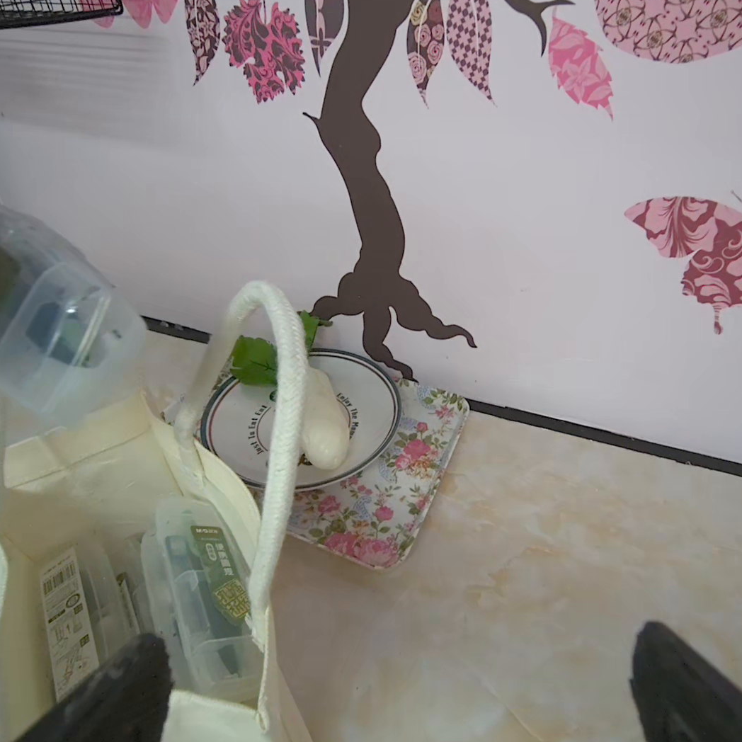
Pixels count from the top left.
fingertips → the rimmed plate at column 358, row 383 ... 44 centimetres
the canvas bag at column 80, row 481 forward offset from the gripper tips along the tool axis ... 20 centimetres
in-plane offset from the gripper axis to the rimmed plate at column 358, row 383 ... left: 5 centimetres / down: 15 centimetres
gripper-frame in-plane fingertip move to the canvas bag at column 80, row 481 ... left: 22 centimetres / down: 11 centimetres
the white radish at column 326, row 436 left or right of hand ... left
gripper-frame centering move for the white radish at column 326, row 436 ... left: 7 centimetres / down: 15 centimetres
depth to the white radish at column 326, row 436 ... 44 centimetres
